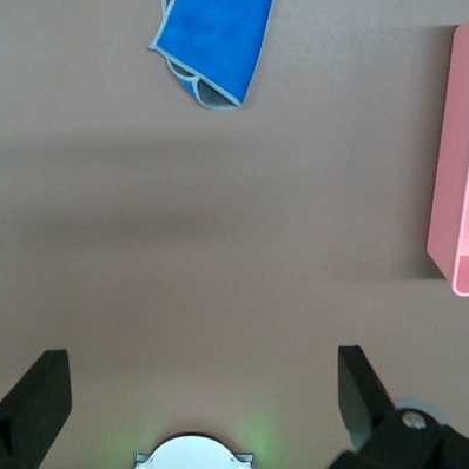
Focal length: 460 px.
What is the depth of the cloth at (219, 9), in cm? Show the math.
Actual span ≈ 12.9 cm
Endpoints: (163, 7), (270, 11)
Span in the image = sqrt((270 - 163)^2 + (11 - 7)^2) = 107 px
Depth = focal length * actual span / span in the image = 460 * 12.9 / 107 = 55.5 cm
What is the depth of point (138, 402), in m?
0.689
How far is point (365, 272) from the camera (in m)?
0.632
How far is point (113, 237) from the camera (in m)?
0.623
